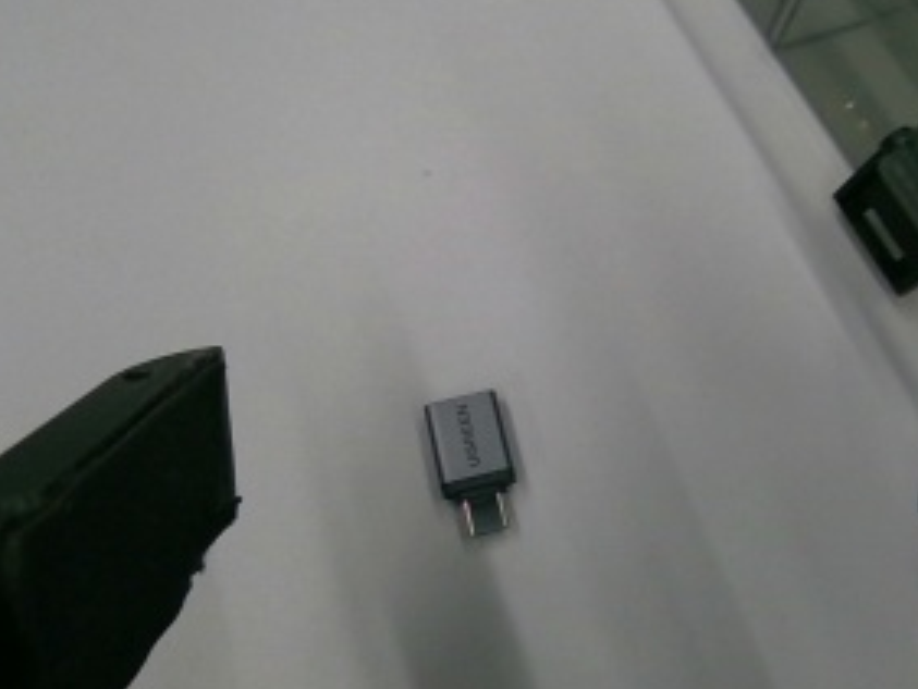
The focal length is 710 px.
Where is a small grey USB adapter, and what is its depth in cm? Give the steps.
Position in the image: (475, 465)
Edge pixels: (459, 396), (489, 533)
Span in the image = √((489 − 459)² + (533 − 396)²) = 140 px
Physical span ≈ 2.7 cm
Distance from the camera = focal length × physical span ÷ span in the image = 710 × 2.7 ÷ 140 = 13.7 cm
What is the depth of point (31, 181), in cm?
16.6
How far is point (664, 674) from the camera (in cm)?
12.7
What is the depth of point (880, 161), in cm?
14.2
